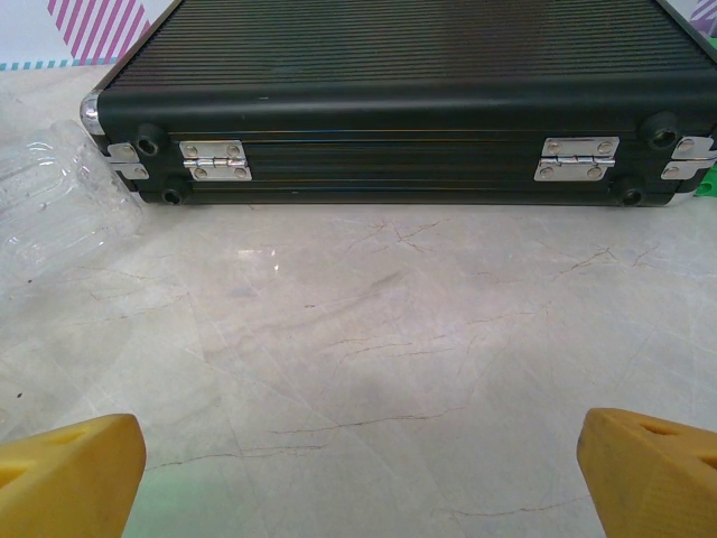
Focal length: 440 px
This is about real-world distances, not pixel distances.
Operator: Judging from the image, how far is the spot at pixel [279, 147] from the spot at pixel [319, 144]? Roughly is fine. Tell me briefly.
Robot: About 2 cm apart.
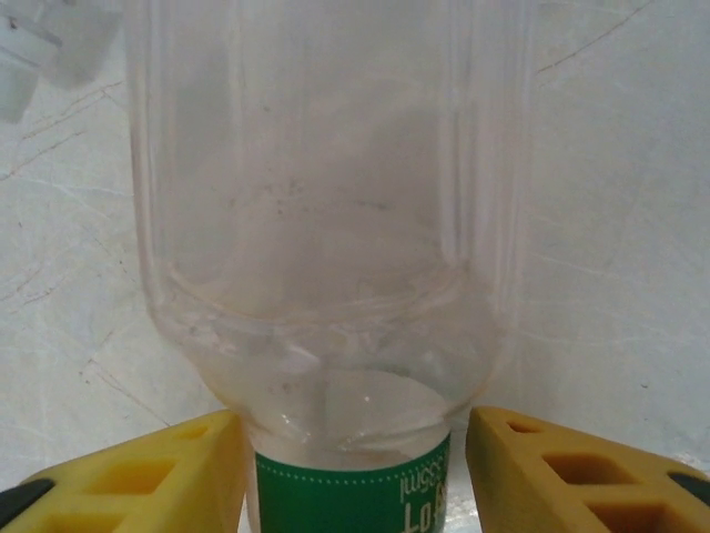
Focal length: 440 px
Operator: Judging from the image, how far is the spot at pixel [155, 471] from the spot at pixel [105, 307]? Roughly is fine. Tell me briefly.
Robot: About 7 cm apart.
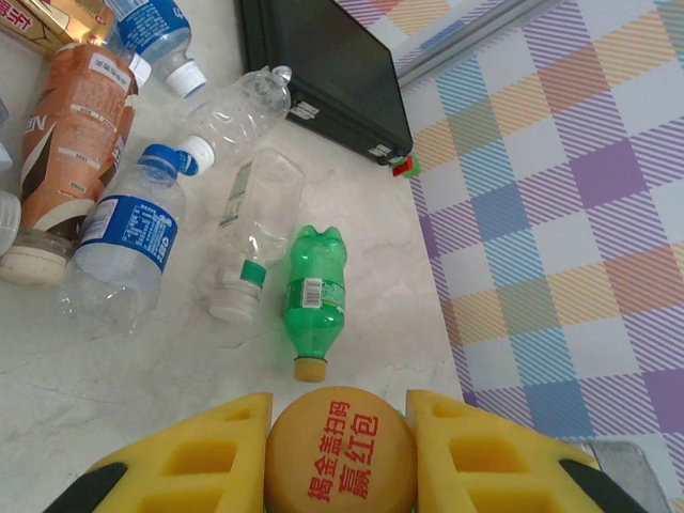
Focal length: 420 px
Operator: Judging from the image, how far is the spot at pixel [291, 88] from the spot at pixel [654, 340]? Roughly is fine. Tell me briefly.
Robot: About 63 cm apart.
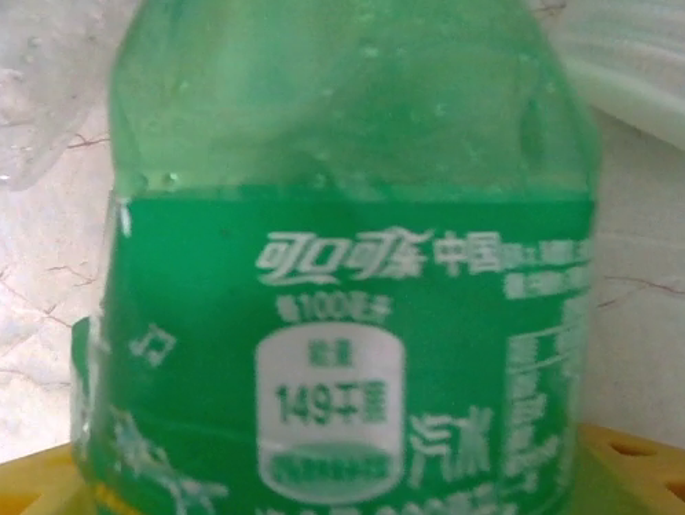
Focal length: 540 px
Operator: Judging from the image, how far is the spot at pixel [627, 14] from the spot at pixel [506, 11]? Roughly is fine. Tell me briefly.
Robot: About 3 cm apart.
